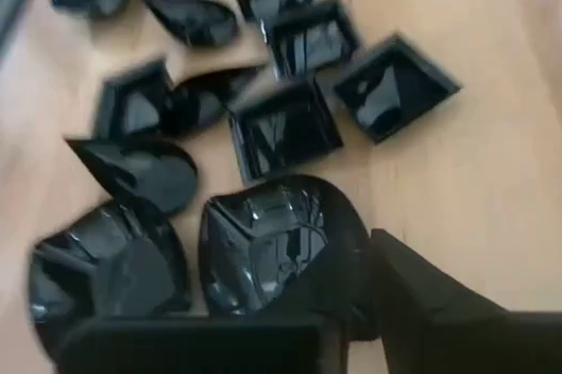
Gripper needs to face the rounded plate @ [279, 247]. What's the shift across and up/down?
0.034m left and 0.030m down
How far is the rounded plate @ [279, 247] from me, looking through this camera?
approx. 0.165m
